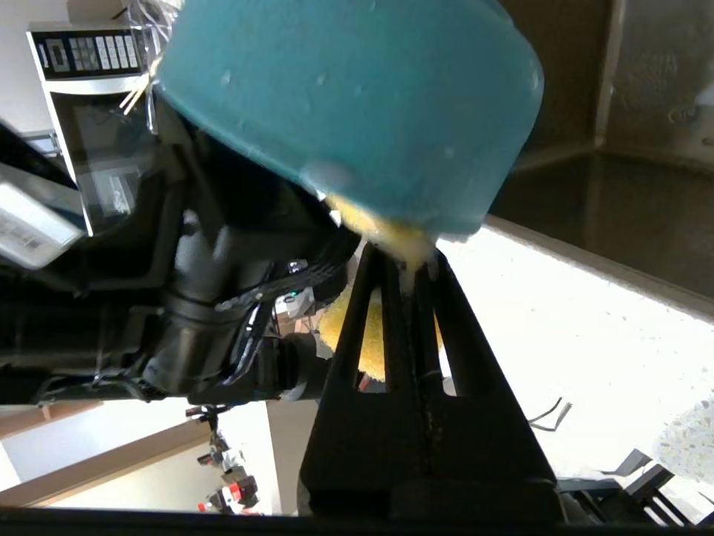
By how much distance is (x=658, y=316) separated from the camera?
0.246m

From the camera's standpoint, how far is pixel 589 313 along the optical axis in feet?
0.932

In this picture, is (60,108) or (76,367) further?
(60,108)

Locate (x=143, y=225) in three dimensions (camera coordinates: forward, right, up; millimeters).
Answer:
(200, -90, 17)

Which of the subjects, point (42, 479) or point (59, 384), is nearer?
point (59, 384)

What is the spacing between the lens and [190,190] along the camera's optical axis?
7.62 inches

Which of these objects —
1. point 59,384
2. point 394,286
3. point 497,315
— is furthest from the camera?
point 497,315

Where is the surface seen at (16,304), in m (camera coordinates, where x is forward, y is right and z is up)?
(0.199, -0.143, -0.015)

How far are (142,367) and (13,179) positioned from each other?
10.2 centimetres

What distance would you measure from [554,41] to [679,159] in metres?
0.150

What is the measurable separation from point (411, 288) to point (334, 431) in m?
0.042

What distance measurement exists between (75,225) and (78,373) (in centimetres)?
7.5

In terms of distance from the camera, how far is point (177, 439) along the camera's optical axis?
3.858 meters

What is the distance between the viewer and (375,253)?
0.115 meters

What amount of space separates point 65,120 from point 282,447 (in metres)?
1.149

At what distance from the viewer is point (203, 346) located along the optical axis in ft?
0.735

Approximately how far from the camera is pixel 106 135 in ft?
3.864

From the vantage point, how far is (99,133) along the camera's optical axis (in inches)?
46.09

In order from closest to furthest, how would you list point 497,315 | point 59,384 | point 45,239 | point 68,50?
point 45,239, point 59,384, point 497,315, point 68,50

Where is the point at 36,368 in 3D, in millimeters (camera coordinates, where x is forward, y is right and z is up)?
(207, -140, -44)

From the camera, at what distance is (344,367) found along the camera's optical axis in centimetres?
9.0

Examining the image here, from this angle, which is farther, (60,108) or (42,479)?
(42,479)

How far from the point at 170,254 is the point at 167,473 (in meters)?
4.038
